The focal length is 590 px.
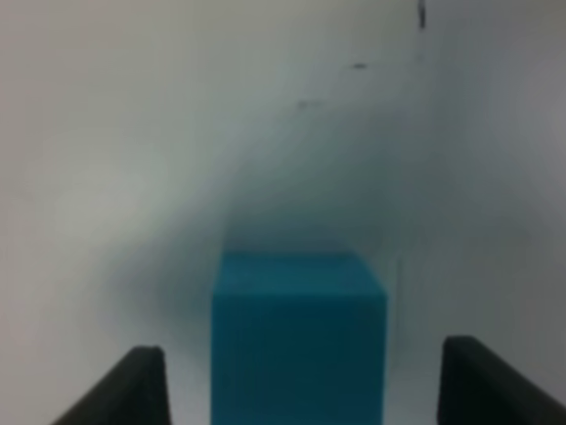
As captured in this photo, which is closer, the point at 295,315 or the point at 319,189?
the point at 295,315

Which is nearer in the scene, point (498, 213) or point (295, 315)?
point (295, 315)

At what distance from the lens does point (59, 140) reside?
0.513ft

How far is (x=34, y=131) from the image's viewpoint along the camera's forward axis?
15.6 centimetres

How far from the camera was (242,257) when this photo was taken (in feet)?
0.536

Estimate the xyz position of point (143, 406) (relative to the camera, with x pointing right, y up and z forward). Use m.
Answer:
(-0.024, -0.033, 0.100)

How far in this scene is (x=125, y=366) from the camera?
0.104 m

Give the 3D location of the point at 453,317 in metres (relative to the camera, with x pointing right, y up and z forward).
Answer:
(0.048, -0.030, 0.167)

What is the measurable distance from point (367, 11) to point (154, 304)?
97mm

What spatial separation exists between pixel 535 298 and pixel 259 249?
0.078 meters

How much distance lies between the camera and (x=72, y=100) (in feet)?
0.510

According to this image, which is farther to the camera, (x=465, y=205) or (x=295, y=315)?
(x=465, y=205)

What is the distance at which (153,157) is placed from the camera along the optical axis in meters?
0.158

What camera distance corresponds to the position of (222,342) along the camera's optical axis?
0.431 feet

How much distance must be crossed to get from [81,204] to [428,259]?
0.096 meters

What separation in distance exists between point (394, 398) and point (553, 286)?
0.055 m

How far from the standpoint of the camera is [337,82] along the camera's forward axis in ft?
0.521
